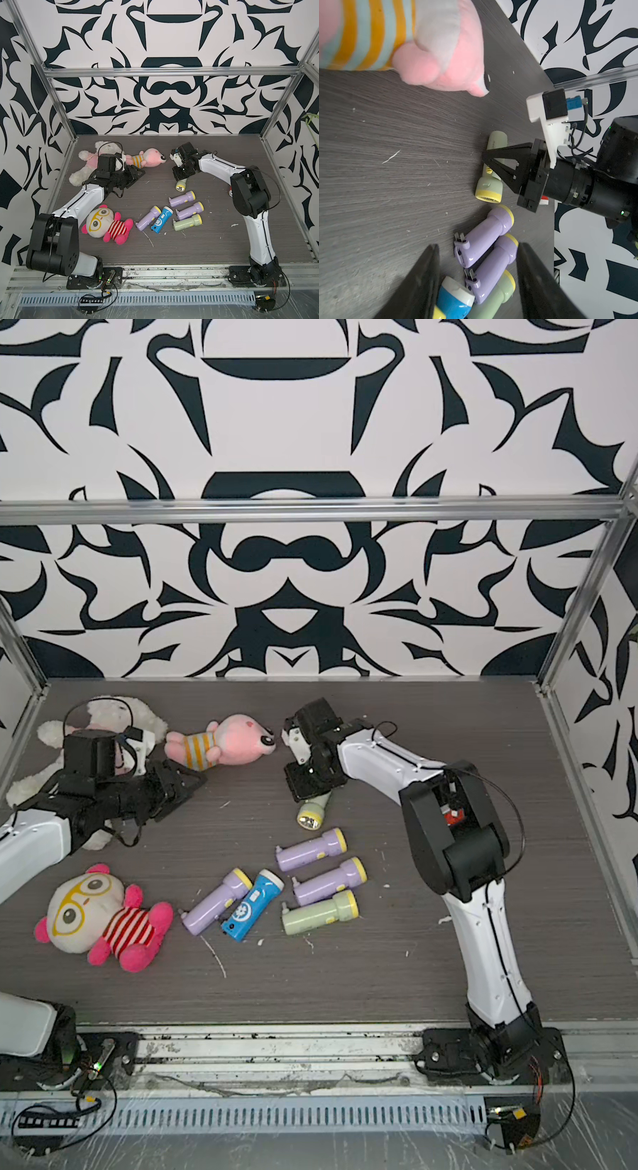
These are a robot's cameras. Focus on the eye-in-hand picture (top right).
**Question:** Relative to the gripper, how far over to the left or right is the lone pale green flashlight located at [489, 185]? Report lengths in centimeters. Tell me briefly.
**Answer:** 2.5 cm to the right, approximately.

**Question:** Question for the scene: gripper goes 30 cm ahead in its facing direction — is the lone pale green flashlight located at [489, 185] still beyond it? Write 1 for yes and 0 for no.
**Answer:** 0

